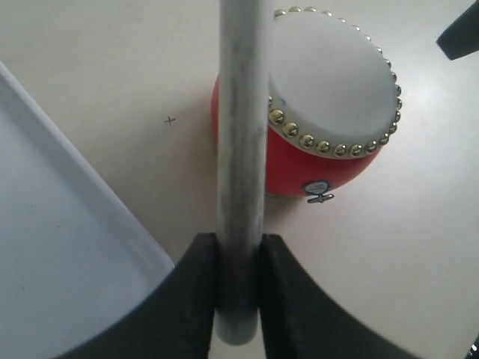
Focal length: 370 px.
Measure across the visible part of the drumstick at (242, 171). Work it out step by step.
Physical span ≈ 1.4 cm
Edges: (217, 171), (264, 172)
Span in the image = √((264 - 217)² + (172 - 171)²) = 47 px
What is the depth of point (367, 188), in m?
0.357
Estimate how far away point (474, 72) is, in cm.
48.7
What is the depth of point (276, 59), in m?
0.243
